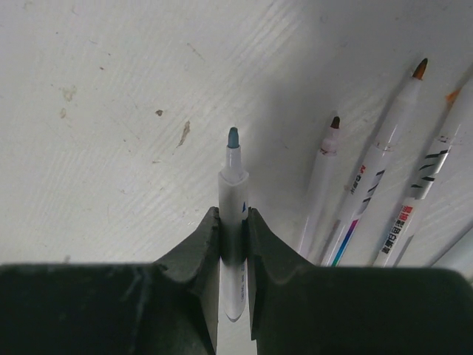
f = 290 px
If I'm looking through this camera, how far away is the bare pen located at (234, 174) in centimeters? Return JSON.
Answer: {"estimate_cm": 12.5}
